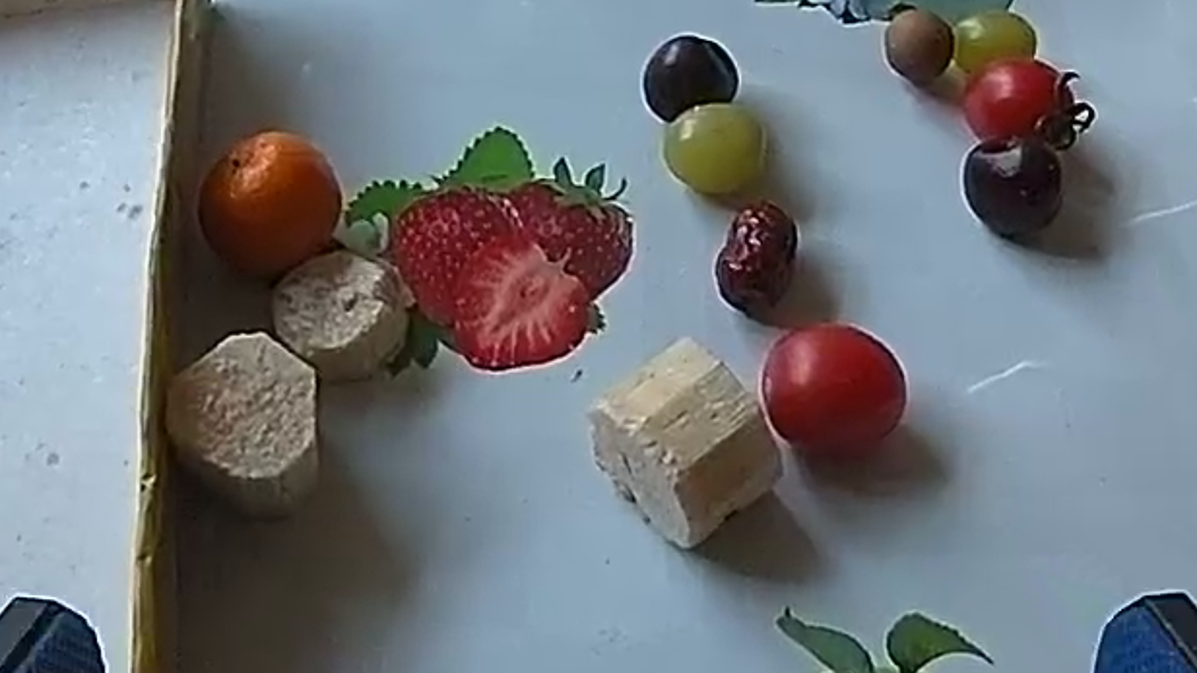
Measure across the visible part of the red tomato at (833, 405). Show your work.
Physical size ~ 2.9 cm
Edges: (833, 324), (833, 456)
Size in the image = 456 - 324 = 132 px
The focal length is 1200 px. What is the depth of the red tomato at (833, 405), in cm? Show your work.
Distance from the camera = focal length * physical size / size in the image = 1200 * 2.9 / 132 = 26.4 cm
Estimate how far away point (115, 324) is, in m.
0.278
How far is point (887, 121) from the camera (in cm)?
33.6
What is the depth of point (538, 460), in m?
0.269
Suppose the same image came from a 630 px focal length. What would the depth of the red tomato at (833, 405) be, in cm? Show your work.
Distance from the camera = focal length * physical size / size in the image = 630 * 2.9 / 132 = 13.8 cm
